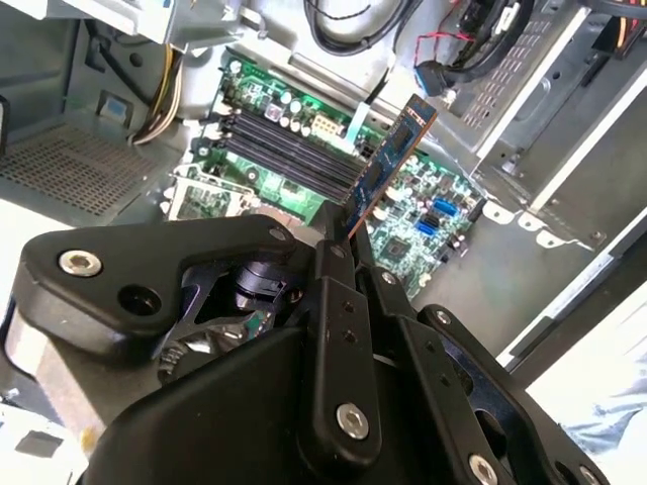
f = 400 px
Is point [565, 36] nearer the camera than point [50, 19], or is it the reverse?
Going with point [565, 36].

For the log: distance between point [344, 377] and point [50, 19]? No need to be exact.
They're about 12in apart.

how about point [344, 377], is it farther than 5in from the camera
No

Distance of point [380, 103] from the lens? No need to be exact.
13in, roughly.

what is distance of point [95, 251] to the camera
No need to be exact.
It's 3in away.

